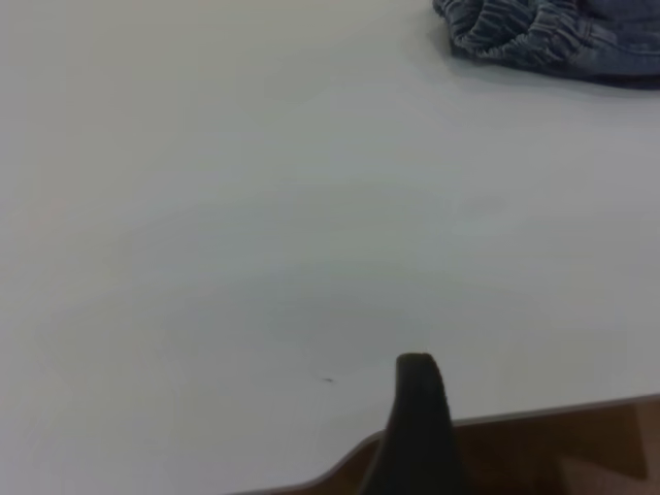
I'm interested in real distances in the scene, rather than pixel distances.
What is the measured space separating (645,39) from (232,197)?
346mm

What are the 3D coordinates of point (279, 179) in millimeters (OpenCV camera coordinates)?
(-43, -57, 482)

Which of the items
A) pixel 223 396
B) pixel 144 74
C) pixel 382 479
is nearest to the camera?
pixel 382 479

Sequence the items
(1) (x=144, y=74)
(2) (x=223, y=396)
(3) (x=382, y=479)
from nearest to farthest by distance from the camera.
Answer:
1. (3) (x=382, y=479)
2. (2) (x=223, y=396)
3. (1) (x=144, y=74)

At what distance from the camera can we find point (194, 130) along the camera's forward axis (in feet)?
1.678

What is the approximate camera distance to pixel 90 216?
0.467 meters

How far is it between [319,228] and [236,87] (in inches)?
6.36

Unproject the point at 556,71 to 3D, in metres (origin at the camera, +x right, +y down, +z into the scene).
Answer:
(0.182, -0.151, 0.525)

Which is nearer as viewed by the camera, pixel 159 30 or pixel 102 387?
pixel 102 387

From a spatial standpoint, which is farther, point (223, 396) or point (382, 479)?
point (223, 396)

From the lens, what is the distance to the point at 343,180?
479 millimetres

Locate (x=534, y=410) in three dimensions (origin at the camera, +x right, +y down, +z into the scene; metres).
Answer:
(0.118, 0.093, 0.377)

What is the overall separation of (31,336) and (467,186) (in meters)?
0.319

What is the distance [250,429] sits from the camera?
0.381 meters

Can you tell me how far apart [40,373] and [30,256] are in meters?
0.093

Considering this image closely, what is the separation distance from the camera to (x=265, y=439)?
0.376 m

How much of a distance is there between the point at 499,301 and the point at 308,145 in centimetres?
19.2

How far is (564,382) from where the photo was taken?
38.6 centimetres

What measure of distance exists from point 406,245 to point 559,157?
14.1 centimetres

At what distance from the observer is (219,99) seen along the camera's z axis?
0.528 metres

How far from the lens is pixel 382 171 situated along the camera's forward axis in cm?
48.2

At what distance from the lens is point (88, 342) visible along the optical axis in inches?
16.31

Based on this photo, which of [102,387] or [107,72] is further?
[107,72]
